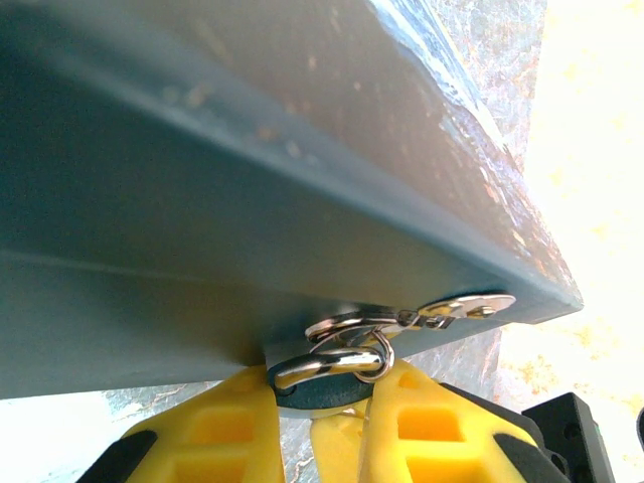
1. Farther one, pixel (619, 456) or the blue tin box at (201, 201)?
pixel (619, 456)
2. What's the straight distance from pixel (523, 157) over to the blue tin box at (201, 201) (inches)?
about 21.1 in
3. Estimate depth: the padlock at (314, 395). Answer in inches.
about 3.3 in
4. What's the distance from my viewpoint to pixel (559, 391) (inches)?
about 21.4 in
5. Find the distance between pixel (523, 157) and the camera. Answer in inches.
about 19.3 in
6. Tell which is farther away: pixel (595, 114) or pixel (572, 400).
pixel (595, 114)
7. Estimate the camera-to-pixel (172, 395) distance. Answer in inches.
about 6.5 in
